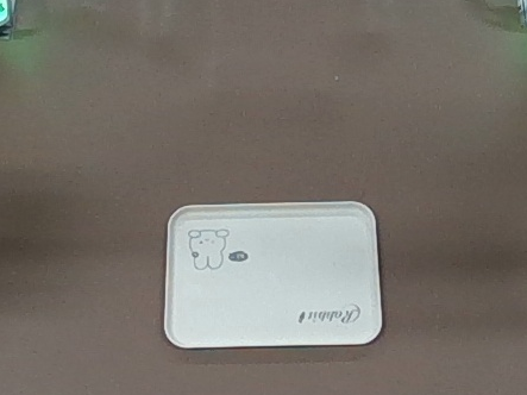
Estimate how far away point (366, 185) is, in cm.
118.6
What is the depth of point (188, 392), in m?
1.083
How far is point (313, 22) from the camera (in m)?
1.279
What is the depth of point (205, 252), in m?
1.151
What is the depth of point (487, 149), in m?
1.207
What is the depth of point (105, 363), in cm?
109.6
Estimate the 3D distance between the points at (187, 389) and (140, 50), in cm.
57.5
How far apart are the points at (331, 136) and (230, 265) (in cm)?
26.6
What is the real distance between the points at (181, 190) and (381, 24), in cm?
43.5
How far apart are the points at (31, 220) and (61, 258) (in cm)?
8.0
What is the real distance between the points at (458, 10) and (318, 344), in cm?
62.5
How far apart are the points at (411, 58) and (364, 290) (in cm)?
41.1
